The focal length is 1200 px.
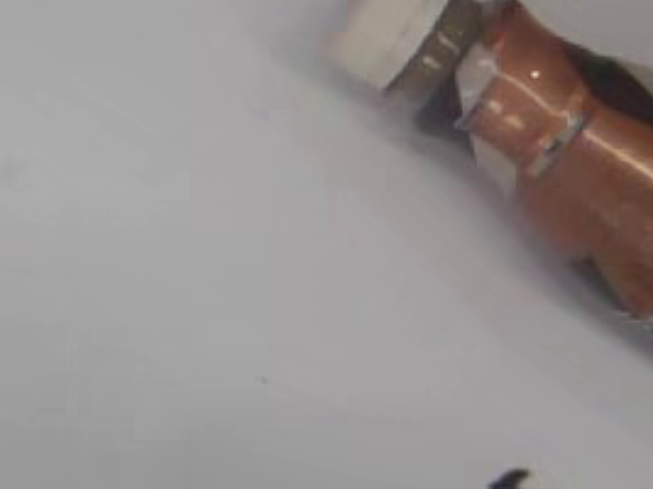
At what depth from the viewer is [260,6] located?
30.8cm

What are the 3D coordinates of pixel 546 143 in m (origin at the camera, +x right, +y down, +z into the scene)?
(0.049, -0.023, 0.277)

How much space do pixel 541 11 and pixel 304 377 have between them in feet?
0.375

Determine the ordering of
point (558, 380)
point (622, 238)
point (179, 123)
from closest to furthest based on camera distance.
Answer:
point (622, 238), point (179, 123), point (558, 380)

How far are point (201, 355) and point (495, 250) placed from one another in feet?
0.268

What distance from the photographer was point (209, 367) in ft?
0.993

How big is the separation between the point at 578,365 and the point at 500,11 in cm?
10.0

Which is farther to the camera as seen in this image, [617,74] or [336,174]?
[336,174]

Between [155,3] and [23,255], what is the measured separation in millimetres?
72

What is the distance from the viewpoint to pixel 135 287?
0.299 meters

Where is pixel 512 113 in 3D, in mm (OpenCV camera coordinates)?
(41, -29, 276)

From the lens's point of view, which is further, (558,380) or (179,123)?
(558,380)

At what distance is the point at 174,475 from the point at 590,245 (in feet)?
0.377

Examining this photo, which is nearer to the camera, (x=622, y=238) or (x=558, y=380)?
(x=622, y=238)

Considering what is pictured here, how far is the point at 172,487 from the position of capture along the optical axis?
300mm

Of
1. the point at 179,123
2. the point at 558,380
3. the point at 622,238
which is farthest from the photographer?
the point at 558,380

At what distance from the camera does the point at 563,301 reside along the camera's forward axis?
325 millimetres

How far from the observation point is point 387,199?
0.314 meters

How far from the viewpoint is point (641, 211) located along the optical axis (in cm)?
27.6

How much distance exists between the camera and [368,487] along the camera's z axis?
1.021 ft

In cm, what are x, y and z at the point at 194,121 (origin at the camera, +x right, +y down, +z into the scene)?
(-3.3, -3.1, 30.3)

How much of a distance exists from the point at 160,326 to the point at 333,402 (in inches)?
1.92

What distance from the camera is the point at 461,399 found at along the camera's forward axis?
31.8 centimetres
